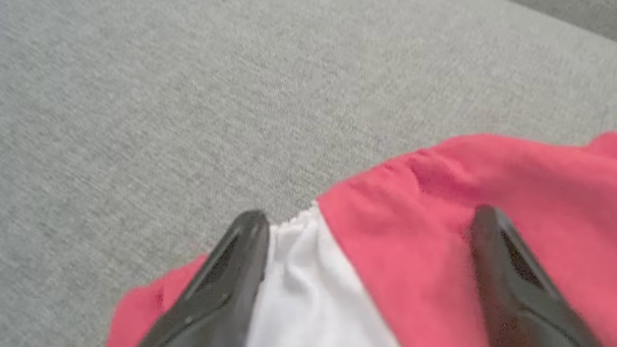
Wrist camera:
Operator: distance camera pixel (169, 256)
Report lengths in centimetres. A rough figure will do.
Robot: 13 centimetres
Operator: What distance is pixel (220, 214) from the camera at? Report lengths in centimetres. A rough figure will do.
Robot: 14 centimetres
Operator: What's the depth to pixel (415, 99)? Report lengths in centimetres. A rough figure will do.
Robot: 18 centimetres
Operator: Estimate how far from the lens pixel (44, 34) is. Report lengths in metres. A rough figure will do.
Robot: 0.20 metres
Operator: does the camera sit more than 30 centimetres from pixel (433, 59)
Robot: no
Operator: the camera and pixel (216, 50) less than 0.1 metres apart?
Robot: no
